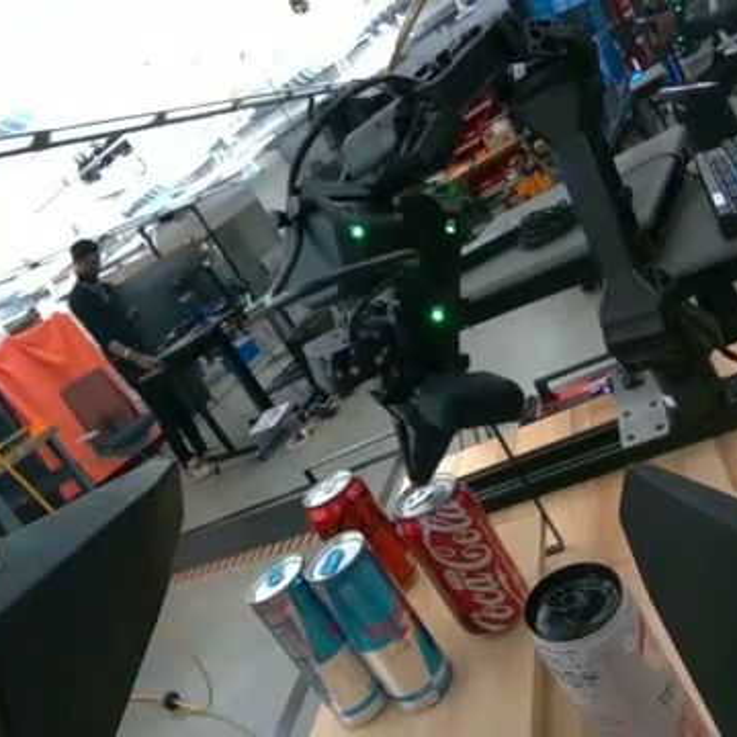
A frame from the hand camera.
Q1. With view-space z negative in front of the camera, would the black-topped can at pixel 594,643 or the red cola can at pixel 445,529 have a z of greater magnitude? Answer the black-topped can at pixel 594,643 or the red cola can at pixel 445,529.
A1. the red cola can

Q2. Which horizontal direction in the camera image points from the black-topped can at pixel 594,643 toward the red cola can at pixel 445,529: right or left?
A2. left

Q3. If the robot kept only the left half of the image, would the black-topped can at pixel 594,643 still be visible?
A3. no

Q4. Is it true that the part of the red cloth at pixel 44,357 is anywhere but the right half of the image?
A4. yes

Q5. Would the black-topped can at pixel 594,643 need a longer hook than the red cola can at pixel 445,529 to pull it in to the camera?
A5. no

